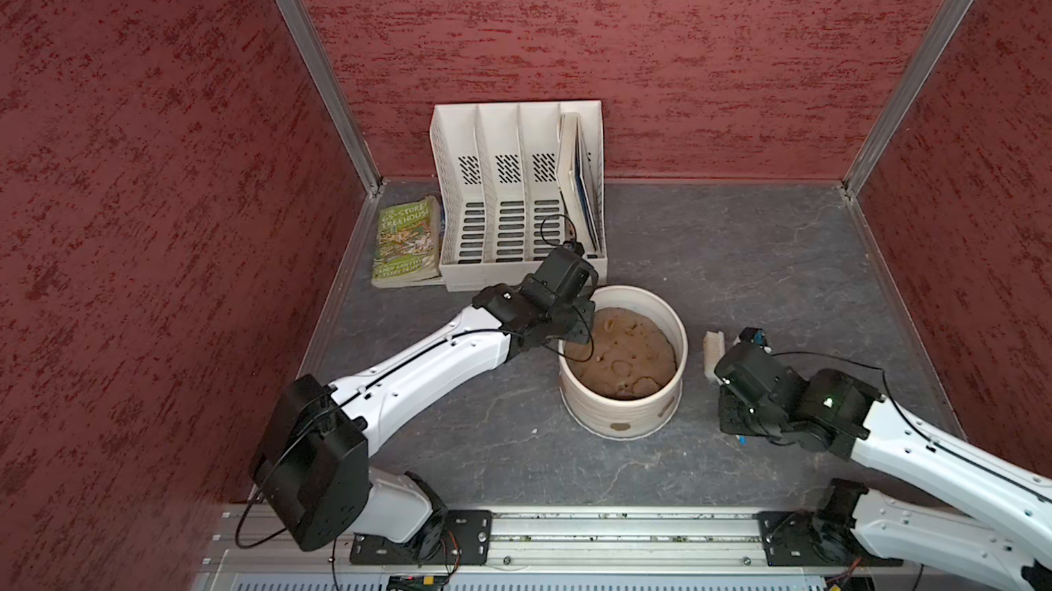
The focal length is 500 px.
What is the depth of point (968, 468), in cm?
46.6
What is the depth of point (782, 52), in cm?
99.8
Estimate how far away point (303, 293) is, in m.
0.99
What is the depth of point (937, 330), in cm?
98.3
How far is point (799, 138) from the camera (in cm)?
117.6
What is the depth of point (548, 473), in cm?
81.7
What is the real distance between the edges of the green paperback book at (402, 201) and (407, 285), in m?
0.21
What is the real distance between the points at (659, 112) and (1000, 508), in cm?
87.0
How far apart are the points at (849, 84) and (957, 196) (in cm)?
31.0
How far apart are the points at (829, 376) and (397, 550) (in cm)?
61.4
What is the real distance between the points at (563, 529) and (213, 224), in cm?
69.8
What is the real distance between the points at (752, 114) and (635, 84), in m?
0.28
